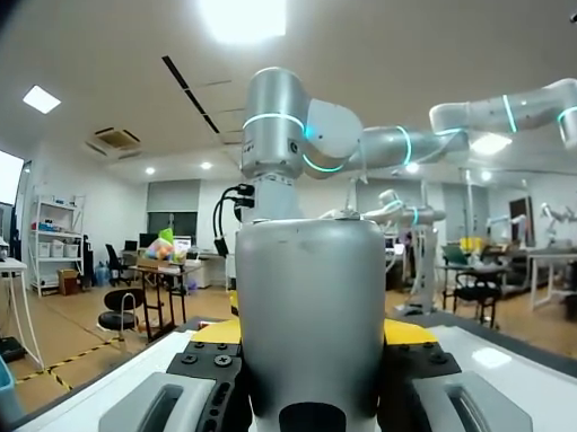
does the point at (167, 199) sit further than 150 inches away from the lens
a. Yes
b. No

a

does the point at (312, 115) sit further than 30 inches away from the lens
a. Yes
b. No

b

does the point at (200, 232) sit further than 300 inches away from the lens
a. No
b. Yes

a

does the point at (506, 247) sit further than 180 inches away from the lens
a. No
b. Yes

a

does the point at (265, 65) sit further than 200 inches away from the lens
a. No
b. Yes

a

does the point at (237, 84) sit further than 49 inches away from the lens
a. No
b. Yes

b

